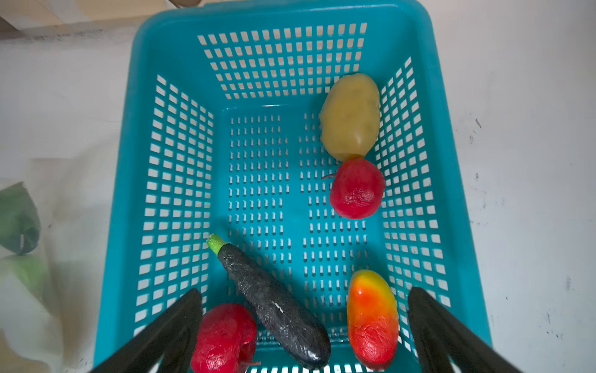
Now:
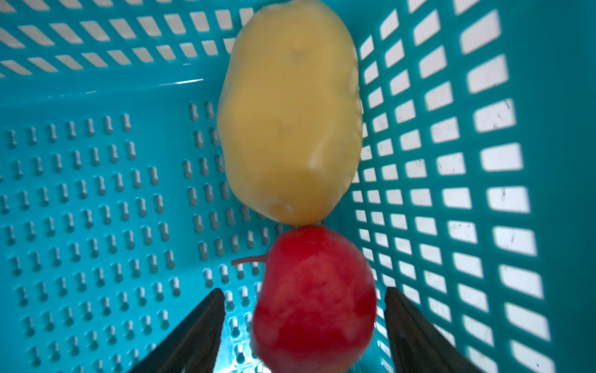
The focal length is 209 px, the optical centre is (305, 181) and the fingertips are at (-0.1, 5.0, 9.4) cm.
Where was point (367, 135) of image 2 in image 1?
[382, 125]
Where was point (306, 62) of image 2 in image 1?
[358, 94]
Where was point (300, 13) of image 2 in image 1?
[357, 77]
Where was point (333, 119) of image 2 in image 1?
[367, 114]
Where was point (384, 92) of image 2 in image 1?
[388, 106]
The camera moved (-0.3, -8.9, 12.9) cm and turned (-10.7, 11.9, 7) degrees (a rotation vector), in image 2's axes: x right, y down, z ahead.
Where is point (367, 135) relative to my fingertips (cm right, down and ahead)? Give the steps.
Same point in image 1: (382, 125)
Lens distortion: small, but non-square pixels can throw off triangulation
Estimated depth ≈ 10.4 cm
Right of the camera ≈ 3.1 cm
Down from the camera ≈ -2.1 cm
From the fingertips = (right, down, depth) − fingertips = (3.1, -2.1, 10.4) − (-0.1, 5.0, 9.4) = (3.2, -7.1, 1.0) cm
If I closed now, would that point be between the fingertips? no
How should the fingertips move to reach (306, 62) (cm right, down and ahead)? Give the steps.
Same point in image 1: (358, 94)
Lens distortion: small, but non-square pixels can throw off triangulation
Estimated depth ≈ 8.0 cm
Right of the camera ≈ 0.0 cm
Down from the camera ≈ -4.2 cm
From the fingertips = (right, down, depth) − fingertips = (0.0, -4.2, 8.0) − (-0.1, 5.0, 9.4) = (0.1, -9.2, -1.4) cm
If I closed now, would that point be between the fingertips? no
